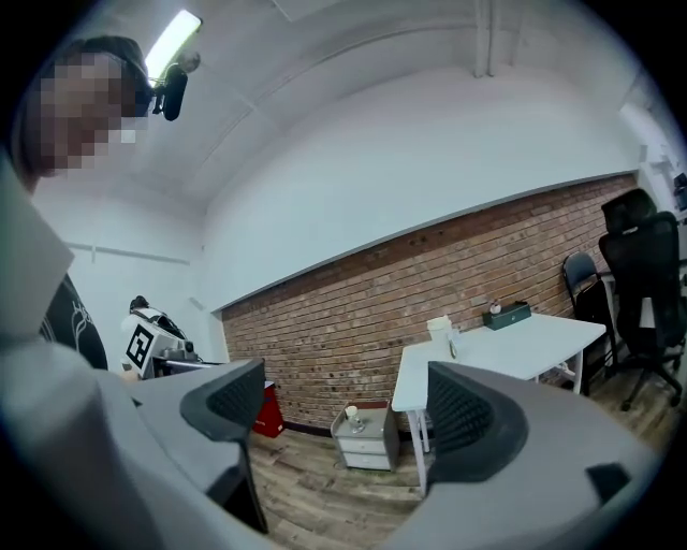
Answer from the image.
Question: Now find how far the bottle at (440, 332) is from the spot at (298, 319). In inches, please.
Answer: About 41.1 inches apart.

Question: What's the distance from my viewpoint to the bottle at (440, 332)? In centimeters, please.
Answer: I'd say 50.8 centimeters.

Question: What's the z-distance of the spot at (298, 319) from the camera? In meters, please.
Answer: Approximately 1.268 meters.

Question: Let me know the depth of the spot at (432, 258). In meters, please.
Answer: Close to 0.920 meters.

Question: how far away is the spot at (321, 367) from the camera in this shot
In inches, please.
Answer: It's 45.2 inches away.

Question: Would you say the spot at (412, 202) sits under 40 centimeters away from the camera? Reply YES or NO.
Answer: NO

